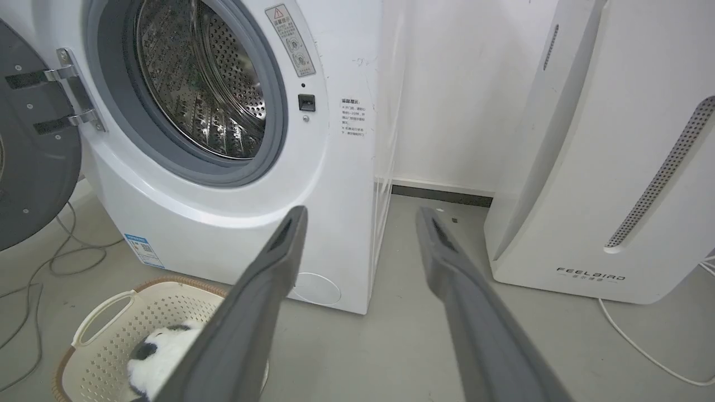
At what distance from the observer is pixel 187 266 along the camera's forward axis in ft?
2.200

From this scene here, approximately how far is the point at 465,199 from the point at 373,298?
517 mm

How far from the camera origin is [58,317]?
0.626 meters

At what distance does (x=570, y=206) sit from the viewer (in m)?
0.519

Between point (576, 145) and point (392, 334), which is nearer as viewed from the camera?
point (576, 145)

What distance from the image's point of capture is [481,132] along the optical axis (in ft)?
2.728

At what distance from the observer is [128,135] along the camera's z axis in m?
0.486

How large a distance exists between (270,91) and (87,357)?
54.0cm

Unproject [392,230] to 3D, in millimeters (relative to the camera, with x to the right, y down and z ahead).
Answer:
(119, 105, 888)

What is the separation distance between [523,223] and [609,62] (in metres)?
0.348

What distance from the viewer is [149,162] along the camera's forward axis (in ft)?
1.701

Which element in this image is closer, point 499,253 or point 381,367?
point 381,367

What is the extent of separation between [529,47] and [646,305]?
708 millimetres

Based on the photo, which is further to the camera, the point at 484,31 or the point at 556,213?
the point at 484,31

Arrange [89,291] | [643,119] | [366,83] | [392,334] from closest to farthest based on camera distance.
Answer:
[366,83] < [643,119] < [392,334] < [89,291]

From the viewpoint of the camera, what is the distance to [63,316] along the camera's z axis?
2.060ft

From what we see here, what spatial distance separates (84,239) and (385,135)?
101.6 centimetres

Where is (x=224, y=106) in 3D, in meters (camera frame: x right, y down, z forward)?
(-0.305, -0.214, 0.634)

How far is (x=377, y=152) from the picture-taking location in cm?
39.2

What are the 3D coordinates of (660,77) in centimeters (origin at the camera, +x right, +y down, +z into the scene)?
(43.3, -17.1, 36.6)

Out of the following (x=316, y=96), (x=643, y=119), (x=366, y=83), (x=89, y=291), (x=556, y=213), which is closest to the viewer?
(x=366, y=83)

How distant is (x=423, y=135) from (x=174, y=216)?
71.7cm

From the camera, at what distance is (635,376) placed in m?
0.523
